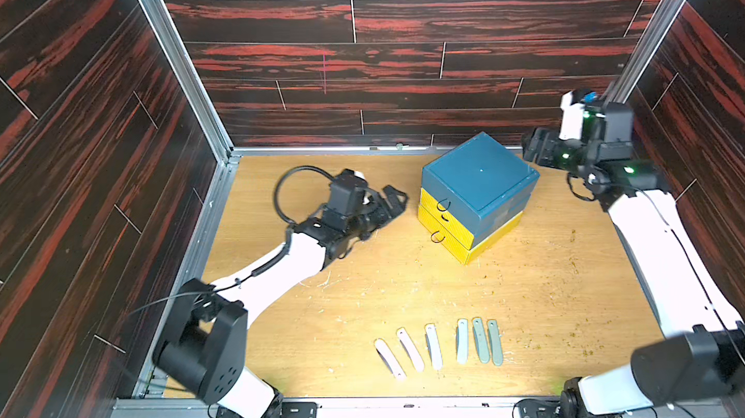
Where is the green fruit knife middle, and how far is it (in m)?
(478, 334), 0.858 m
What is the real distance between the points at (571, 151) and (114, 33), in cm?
91.4
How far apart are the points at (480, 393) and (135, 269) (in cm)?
79.6
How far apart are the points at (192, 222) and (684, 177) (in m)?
1.26
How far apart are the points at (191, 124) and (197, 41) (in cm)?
24.9
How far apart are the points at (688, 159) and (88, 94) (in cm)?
123.7
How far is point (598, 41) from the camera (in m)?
0.96
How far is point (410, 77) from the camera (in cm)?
103.9
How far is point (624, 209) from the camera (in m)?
0.51
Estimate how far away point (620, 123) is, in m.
0.55
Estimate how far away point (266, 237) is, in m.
1.03
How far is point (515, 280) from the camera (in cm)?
95.5
